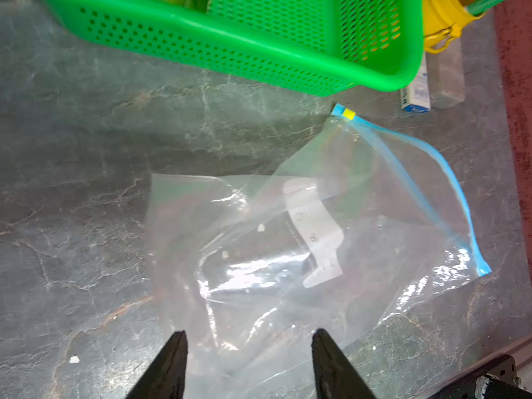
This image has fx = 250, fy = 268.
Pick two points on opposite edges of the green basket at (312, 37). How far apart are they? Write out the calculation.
Actual size ≈ 32.4 cm
Edges: (83, 38), (422, 38)
Size in the image = 422 − 83 = 339 px
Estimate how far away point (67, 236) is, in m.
0.203
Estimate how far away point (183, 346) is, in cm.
9.0
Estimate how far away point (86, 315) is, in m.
0.203
